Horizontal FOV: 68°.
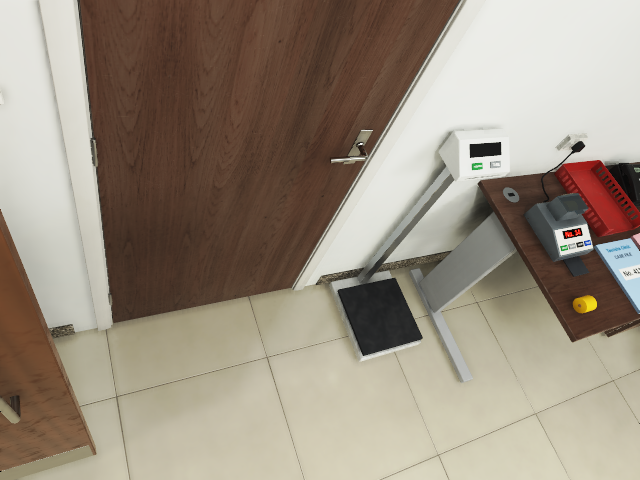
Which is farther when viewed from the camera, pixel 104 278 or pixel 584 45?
pixel 104 278

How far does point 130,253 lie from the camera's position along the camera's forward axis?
1520 millimetres

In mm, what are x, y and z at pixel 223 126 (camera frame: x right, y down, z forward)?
(-236, -278, 1168)

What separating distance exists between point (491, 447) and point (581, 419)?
58.2cm

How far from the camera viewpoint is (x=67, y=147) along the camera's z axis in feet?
3.399

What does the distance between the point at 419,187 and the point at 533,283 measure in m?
1.378

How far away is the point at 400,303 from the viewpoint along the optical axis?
91.49 inches

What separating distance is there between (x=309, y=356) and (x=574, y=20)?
5.141ft

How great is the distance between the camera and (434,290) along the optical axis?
2367 mm

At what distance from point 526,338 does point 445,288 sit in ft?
2.092

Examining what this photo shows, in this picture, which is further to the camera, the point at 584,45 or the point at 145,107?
the point at 584,45

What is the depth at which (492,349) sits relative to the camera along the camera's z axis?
96.30 inches

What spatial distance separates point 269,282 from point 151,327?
523 millimetres

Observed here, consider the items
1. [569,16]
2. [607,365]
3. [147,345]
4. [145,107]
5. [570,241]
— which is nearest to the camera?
[145,107]

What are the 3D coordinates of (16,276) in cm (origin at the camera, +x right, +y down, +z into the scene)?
(-36.8, 4.4, 58.0)

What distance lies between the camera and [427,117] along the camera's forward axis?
143.0cm

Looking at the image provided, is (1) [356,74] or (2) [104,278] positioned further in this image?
(2) [104,278]

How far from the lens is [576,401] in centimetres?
243.8

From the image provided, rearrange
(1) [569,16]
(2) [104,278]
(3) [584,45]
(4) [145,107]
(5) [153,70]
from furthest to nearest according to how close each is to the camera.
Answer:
(2) [104,278]
(3) [584,45]
(1) [569,16]
(4) [145,107]
(5) [153,70]

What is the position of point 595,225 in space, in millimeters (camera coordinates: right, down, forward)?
(1160, -61, 2011)

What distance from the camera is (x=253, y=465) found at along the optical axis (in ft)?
5.969

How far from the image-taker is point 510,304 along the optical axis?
264.4 cm

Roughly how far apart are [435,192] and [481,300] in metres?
1.078
